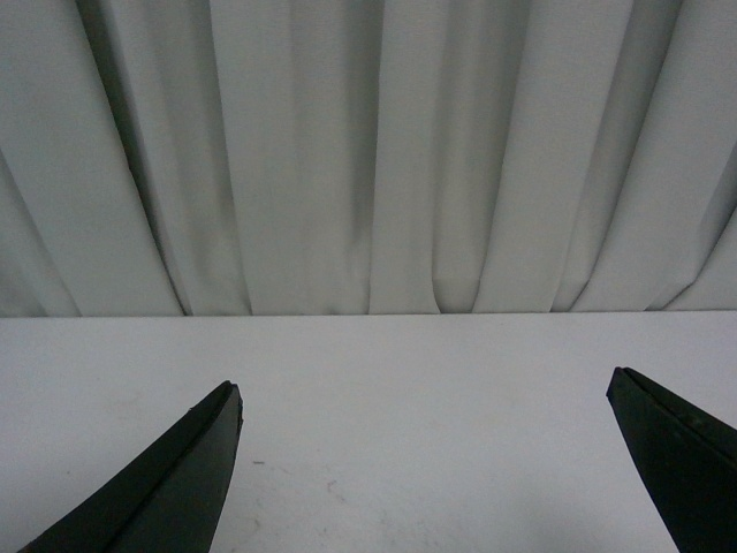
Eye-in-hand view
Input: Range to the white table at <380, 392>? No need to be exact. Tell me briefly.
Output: Estimated at 0.47 metres.
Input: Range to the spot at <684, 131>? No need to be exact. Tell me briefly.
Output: Estimated at 0.42 metres.
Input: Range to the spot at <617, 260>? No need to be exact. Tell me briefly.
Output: Estimated at 0.52 metres.
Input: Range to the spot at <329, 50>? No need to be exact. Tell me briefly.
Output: Estimated at 0.40 metres.
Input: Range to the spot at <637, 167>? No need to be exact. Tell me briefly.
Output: Estimated at 0.45 metres.
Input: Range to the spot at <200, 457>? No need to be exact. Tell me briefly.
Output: Estimated at 0.08 metres.
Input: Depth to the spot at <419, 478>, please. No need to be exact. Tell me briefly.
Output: 0.38 metres.
